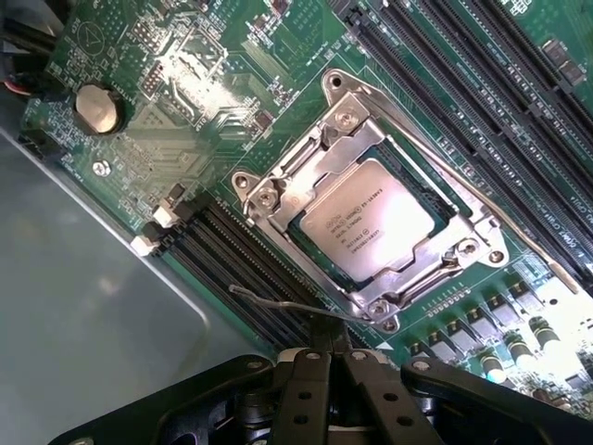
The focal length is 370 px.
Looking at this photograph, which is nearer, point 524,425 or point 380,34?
point 524,425

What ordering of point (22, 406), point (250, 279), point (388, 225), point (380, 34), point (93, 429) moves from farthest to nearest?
point (22, 406) > point (250, 279) > point (388, 225) > point (380, 34) > point (93, 429)

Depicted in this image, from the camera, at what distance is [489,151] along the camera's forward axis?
130mm

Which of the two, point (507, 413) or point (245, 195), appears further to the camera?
point (245, 195)

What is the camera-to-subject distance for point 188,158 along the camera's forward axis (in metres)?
0.159

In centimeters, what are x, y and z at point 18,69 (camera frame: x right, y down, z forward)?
(-11.4, -6.5, 14.8)

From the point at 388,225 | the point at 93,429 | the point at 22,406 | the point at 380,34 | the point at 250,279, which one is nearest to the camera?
the point at 93,429

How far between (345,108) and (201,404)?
4.14 inches

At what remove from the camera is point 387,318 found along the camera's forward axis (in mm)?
164

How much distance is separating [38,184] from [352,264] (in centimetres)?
15.1

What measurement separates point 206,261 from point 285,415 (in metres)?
0.106

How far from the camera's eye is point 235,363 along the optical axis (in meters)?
0.103

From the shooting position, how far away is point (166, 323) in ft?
0.552

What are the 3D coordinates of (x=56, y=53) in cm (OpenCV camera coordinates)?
(-10.2, -7.4, 15.4)

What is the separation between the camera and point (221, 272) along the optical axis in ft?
0.569

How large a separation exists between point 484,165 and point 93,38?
0.162m

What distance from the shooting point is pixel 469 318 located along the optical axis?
156mm

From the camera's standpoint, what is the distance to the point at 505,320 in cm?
14.9

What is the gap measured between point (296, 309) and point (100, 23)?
14.7 centimetres

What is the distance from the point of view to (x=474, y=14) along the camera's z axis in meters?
0.116

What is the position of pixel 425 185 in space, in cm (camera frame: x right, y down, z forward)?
(4.9, -1.5, 13.8)
